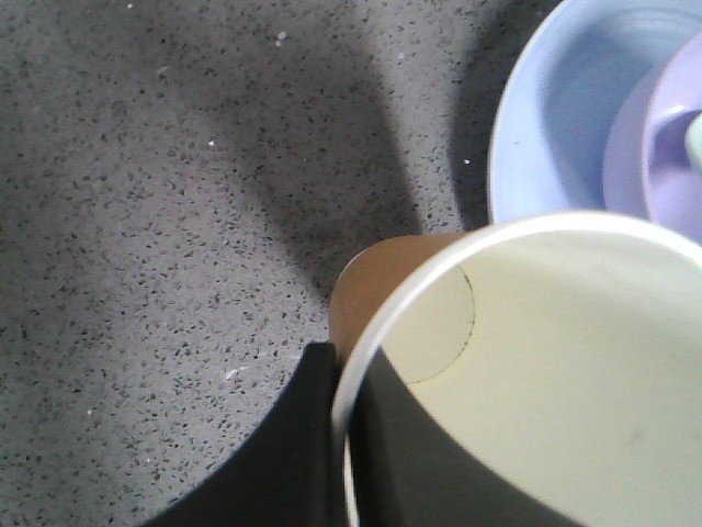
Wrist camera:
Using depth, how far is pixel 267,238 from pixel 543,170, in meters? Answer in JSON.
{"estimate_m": 0.133}
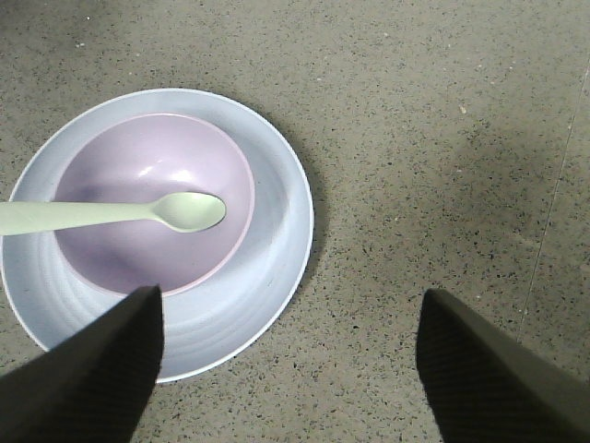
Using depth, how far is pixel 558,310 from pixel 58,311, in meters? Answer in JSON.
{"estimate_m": 0.351}
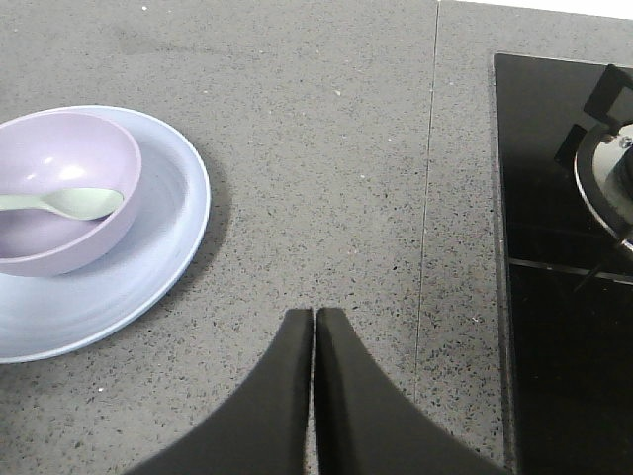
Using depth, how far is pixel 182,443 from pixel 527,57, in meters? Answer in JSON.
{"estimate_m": 0.544}
